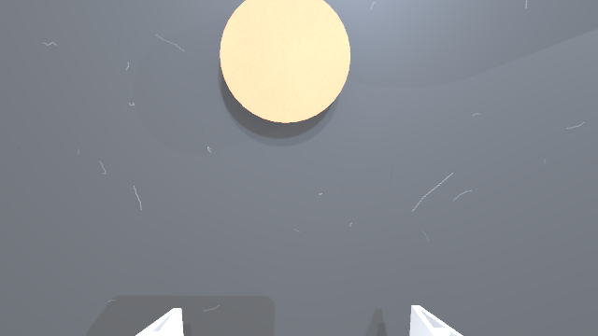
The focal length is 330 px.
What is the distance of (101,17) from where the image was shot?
12.0 centimetres

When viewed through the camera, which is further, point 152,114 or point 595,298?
point 595,298

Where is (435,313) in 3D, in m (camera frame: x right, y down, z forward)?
(0.061, 0.064, 0.145)

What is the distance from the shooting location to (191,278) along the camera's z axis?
138mm

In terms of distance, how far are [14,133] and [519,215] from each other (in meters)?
0.206

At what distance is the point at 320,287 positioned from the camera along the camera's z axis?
5.55 inches

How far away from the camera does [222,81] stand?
0.125 m

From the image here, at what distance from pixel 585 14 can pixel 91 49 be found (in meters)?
0.187

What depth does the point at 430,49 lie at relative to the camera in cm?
12.6

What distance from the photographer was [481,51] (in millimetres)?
126

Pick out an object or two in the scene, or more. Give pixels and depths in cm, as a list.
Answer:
- cap (285, 58): 11.3 cm

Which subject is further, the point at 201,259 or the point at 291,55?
the point at 201,259

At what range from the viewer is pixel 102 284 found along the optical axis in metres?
0.137

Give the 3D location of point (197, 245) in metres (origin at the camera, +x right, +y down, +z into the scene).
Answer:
(-0.042, 0.032, 0.136)

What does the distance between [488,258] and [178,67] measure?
14.9cm

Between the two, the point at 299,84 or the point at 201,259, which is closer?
the point at 299,84

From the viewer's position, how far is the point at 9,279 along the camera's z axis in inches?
5.33
